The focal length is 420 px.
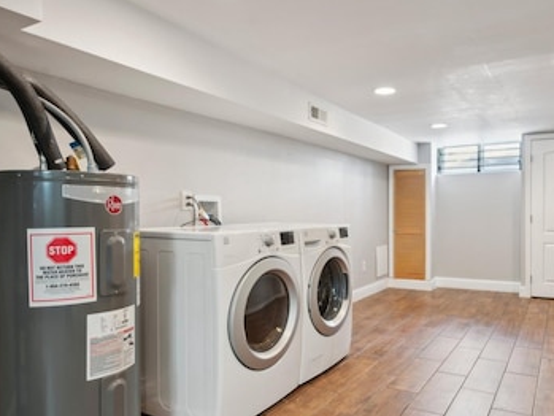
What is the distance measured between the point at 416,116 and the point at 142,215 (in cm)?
274

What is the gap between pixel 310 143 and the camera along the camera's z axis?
411cm

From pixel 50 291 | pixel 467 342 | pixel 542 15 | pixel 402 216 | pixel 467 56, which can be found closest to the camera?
pixel 50 291

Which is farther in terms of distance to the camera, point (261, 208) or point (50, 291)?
point (261, 208)

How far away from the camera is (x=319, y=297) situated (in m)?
2.83

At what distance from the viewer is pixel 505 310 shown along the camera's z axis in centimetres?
418

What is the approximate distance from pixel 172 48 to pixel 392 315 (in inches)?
128

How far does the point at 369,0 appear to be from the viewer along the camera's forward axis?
1.88m

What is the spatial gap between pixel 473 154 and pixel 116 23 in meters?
4.90

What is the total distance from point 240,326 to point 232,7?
1.50 m

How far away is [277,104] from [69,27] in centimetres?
140

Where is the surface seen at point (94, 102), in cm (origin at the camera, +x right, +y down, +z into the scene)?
(-94, -56, 241)

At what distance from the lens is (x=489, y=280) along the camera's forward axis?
5.20 meters

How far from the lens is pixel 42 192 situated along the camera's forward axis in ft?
5.23

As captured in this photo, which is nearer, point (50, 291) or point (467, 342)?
point (50, 291)

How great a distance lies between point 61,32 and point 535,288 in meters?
5.22

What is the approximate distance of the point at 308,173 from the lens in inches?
162

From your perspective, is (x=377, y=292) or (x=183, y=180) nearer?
(x=183, y=180)

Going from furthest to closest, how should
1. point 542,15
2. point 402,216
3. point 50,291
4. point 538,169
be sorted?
1. point 402,216
2. point 538,169
3. point 542,15
4. point 50,291

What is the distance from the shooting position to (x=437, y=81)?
2924 millimetres

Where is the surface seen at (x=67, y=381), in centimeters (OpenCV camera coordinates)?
(-73, 63, 162)

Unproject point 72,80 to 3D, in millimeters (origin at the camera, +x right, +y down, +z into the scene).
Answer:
(-995, -636, 2297)

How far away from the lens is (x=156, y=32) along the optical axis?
2.18 metres
